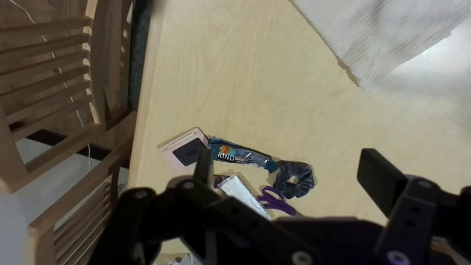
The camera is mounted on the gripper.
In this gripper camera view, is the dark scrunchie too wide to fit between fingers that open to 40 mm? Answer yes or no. yes
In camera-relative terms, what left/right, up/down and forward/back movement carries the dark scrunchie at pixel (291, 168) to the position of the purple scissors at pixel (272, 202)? left by 35 mm, then down by 94 mm, then forward by 68 mm
